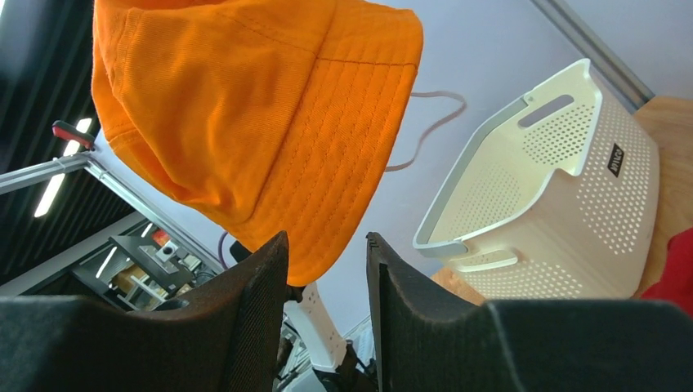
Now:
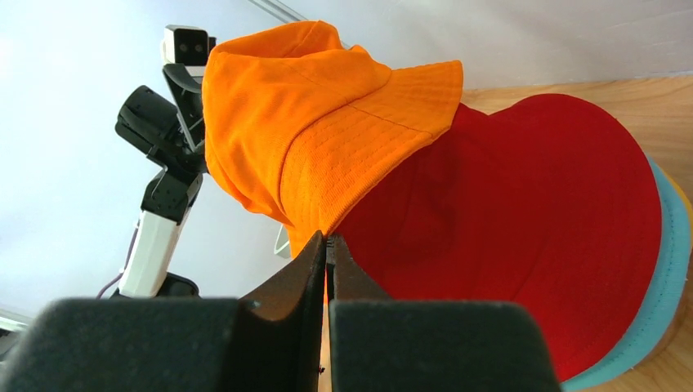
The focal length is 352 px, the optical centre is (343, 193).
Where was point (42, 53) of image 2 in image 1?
out of view
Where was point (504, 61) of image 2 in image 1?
out of view
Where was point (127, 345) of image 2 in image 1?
on the gripper
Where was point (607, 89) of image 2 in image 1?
out of view
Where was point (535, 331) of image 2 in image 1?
on the gripper
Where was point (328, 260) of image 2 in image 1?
on the gripper
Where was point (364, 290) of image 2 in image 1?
on the gripper
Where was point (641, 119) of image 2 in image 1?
out of view
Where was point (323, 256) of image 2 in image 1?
on the gripper
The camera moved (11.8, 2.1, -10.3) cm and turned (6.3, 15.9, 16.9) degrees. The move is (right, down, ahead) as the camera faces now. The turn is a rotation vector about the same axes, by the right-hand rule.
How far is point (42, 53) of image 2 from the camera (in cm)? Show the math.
In image 1: out of view, so can't triangulate
Estimated depth ≈ 78.2 cm
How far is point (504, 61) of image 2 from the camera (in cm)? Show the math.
In image 1: out of view, so can't triangulate
Estimated depth ≈ 51.0 cm
